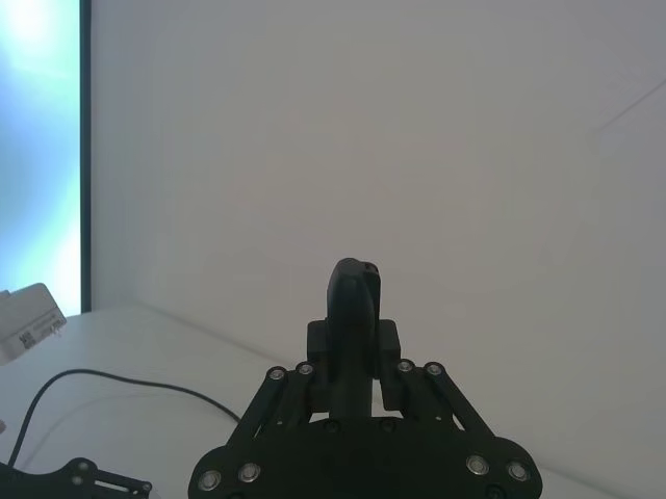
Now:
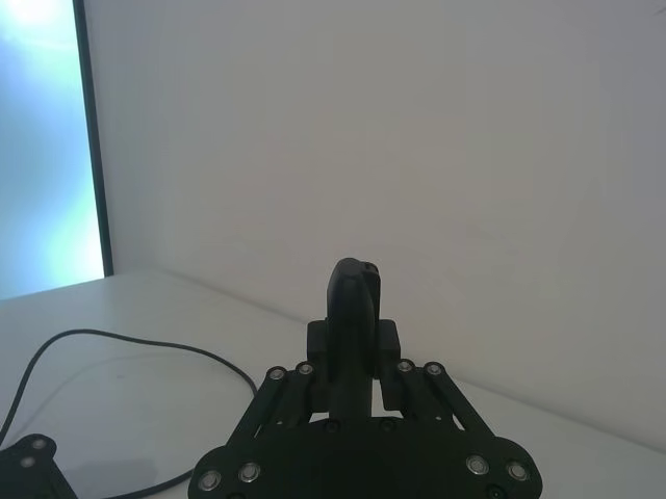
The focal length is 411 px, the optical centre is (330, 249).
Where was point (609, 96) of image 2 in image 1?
[554, 192]
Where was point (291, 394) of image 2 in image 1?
on the gripper
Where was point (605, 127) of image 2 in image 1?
[551, 216]
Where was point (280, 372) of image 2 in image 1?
on the gripper
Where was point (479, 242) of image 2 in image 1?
[449, 302]
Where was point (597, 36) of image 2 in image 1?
[545, 146]
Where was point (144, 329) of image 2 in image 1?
[132, 368]
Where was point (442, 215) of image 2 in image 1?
[418, 277]
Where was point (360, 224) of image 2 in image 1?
hidden
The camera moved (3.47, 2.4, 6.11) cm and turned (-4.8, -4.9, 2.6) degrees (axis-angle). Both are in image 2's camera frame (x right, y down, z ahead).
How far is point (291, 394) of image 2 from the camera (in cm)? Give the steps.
Match in image 1: it moves with the camera, so can't triangulate
Depth by eye ≈ 13.8 cm
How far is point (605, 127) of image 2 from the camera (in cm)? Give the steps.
Match in image 1: (551, 216)
Lens distortion: small
Without the rotation = (551, 216) rotated by (4.8, 4.9, -2.6) degrees = (599, 167)
Parallax in y = 167 − 127 = 40 px
Pixels from centre = 167 − 249 = -82 px
Depth = (focal length × move down − pixels from centre × move ahead) ÷ parallax = (411 × 2.4 − (-82) × 6.11) ÷ 40 = (986.4 − (-501.02)) ÷ 40 = 1487.42 ÷ 40 = 37.2 cm
